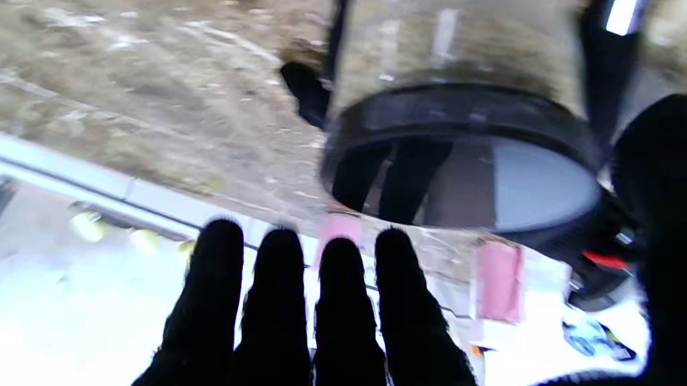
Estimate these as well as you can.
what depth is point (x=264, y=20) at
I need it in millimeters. That's 186 mm.
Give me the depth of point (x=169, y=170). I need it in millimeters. I'd say 446 mm.
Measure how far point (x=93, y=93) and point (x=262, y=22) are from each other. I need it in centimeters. ~19.0 cm
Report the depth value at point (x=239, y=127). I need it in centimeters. Close to 30.7 cm.
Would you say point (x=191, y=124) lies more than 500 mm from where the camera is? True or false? false
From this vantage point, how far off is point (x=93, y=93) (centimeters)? Depth: 29.5 cm.
